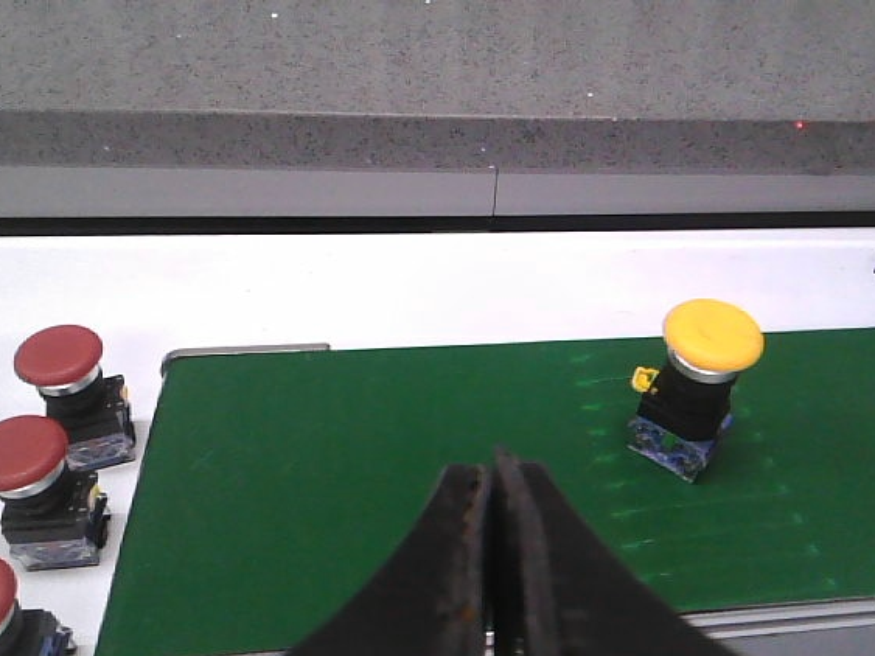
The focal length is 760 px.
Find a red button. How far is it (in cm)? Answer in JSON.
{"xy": [56, 356], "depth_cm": 35.7}
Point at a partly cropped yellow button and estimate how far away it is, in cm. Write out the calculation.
Location: (706, 330)
Opposite edges: (663, 323), (761, 347)
Size in the image = sqrt((761 - 663)^2 + (347 - 323)^2) = 101 px
Real size ≈ 3.8 cm
Distance = focal length * real size / size in the image = 760 * 3.8 / 101 = 28.6 cm
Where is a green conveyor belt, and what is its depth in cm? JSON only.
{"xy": [294, 462], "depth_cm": 32.9}
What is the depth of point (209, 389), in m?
0.355
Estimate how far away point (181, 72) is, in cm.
51.4
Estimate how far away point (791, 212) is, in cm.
59.8
